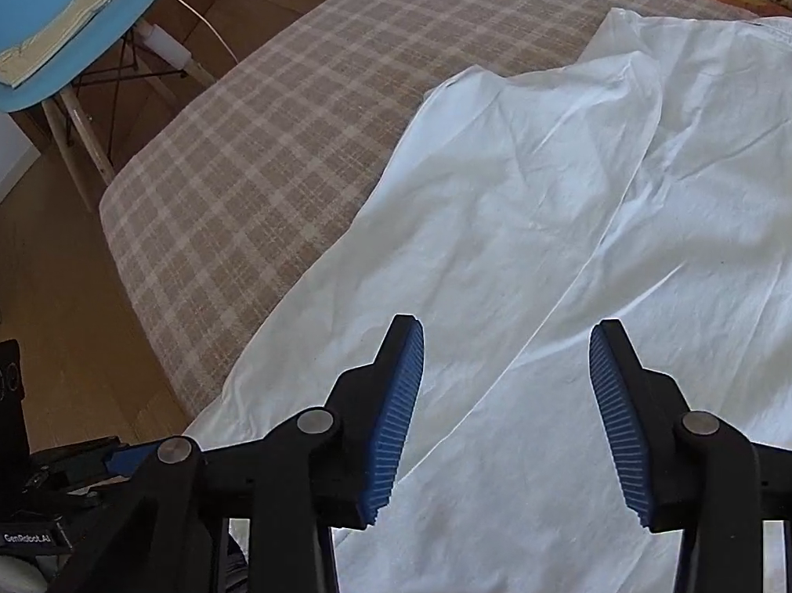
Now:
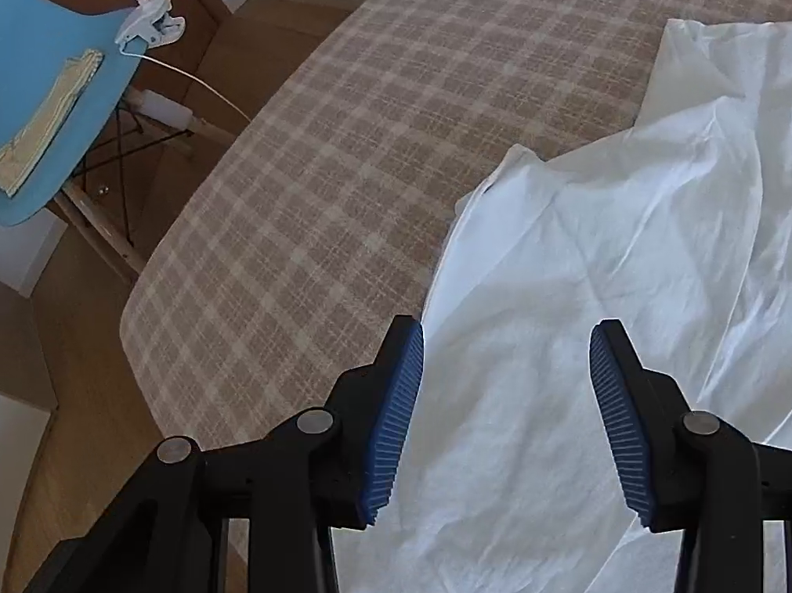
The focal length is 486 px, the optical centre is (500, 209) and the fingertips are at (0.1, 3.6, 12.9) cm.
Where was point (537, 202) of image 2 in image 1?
[486, 97]
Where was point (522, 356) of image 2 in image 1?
[456, 205]
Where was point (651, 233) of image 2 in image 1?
[567, 128]
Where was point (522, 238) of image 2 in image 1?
[471, 123]
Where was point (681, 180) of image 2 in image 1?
[596, 99]
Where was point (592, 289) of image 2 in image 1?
[517, 164]
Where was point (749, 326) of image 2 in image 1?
[640, 206]
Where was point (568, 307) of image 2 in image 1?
[497, 174]
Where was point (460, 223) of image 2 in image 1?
[425, 107]
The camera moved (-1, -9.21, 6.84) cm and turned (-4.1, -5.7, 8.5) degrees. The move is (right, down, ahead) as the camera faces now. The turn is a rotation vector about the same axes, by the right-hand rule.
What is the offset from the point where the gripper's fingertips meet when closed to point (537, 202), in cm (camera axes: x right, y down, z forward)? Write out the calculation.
Match in image 1: (486, 97)
Lens distortion: small
Without the rotation = (486, 97) rotated by (4.1, 5.7, -8.5) degrees = (515, 60)
Shift in y = 60 - 202 = -142 px
Pixels from centre = 60 - 209 = -149 px
Depth = (focal length × move down - pixels from centre × move ahead) / shift = (486 × (-9.21) - (-149) × 6.84) / (-142) = (-4476.06 - (-1019.16)) / (-142) = -3456.9 / (-142) = 24.3 cm
Right of the camera = (x - centre x) × depth / focal length = (537 - 500) × 24.3 / 486 = 1.9 cm
Down from the camera = (y - centre y) × depth / focal length = (202 - 209) × 24.3 / 486 = -0.3 cm
From the fingertips = (right, down, depth) - fingertips = (1.9, -0.3, 24.3) - (0.1, 3.6, 12.9) = (1.8, -3.9, 11.4) cm
Between the fingers? no
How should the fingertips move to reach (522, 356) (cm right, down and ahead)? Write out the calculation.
Match in image 1: (456, 205)
Lens distortion: small
Without the rotation = (456, 205) rotated by (4.1, 5.7, -8.5) degrees = (502, 173)
Shift in y = 173 - 356 = -183 px
Pixels from centre = 173 - 209 = -36 px
Depth = (focal length × move down - pixels from centre × move ahead) / shift = (486 × (-9.21) - (-36) × 6.84) / (-183) = (-4476.06 - (-246.24)) / (-183) = -4229.82 / (-183) = 23.1 cm
Right of the camera ≈ 1.1 cm
Down from the camera ≈ 7.3 cm
From the fingertips = (right, down, depth) - fingertips = (1.1, 7.3, 23.1) - (0.1, 3.6, 12.9) = (1.0, 3.7, 10.2) cm
Between the fingers? no
